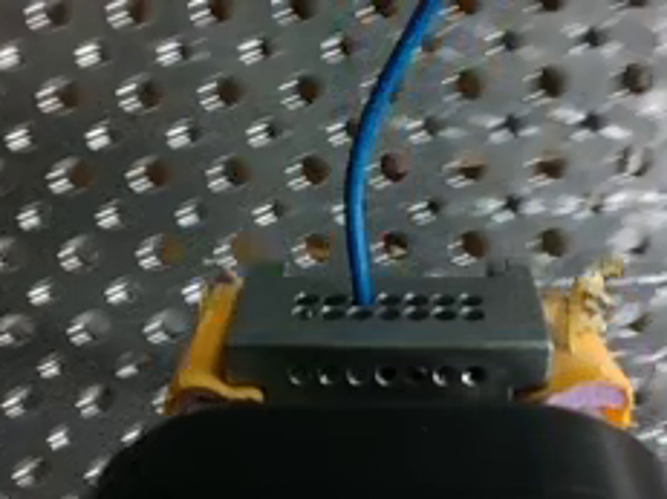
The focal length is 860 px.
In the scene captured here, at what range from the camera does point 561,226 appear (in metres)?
0.21

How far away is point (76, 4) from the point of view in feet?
0.70

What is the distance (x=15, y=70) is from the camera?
0.22 metres

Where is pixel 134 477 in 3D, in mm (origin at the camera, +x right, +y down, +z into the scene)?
(-18, 21, 79)

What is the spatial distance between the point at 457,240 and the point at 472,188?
14mm

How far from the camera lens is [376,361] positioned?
0.11m

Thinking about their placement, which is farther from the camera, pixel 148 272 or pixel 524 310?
pixel 148 272

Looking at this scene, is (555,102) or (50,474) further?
(50,474)

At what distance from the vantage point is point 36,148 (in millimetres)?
222

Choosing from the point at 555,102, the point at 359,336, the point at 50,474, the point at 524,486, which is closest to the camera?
the point at 524,486

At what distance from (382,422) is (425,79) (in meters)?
0.14

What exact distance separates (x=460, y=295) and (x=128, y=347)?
132 mm

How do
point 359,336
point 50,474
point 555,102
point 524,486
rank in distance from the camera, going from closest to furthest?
point 524,486 → point 359,336 → point 555,102 → point 50,474

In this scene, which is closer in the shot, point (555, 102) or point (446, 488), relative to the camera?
point (446, 488)

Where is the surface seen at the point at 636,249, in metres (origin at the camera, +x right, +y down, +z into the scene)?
(0.076, 0.000, 0.213)

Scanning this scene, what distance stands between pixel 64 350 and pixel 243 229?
58 mm

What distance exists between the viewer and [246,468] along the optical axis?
0.257 feet

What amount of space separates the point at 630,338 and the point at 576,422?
146 mm

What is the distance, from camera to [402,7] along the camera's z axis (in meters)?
0.21

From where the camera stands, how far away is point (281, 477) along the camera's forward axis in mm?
77

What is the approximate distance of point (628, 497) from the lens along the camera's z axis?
2.91 inches

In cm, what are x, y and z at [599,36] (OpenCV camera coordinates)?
(6.4, -5.1, 20.5)

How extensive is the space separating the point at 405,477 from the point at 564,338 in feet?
0.17
